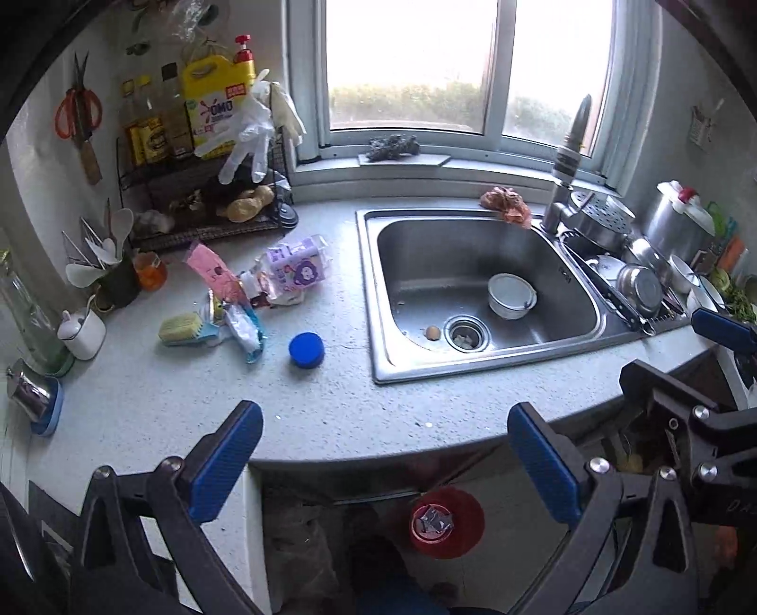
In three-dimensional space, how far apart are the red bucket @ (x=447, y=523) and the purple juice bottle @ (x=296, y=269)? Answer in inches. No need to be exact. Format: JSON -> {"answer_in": 36}
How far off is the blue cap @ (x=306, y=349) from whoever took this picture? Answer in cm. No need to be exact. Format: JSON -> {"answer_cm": 33}
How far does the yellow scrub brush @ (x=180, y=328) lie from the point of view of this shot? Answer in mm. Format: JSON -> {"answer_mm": 327}
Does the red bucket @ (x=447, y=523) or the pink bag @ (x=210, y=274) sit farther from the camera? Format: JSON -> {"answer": "red bucket"}
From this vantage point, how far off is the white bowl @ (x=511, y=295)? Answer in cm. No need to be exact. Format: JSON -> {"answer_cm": 62}
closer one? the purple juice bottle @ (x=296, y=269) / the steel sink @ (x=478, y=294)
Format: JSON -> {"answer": "purple juice bottle"}
